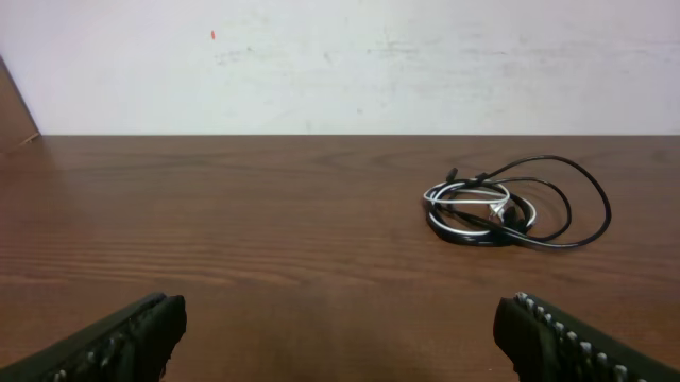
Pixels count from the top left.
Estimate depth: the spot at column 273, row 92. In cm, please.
56.0 centimetres.

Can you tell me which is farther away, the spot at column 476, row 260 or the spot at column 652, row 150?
The spot at column 652, row 150.

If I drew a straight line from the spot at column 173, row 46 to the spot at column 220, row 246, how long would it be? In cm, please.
35.1 centimetres.

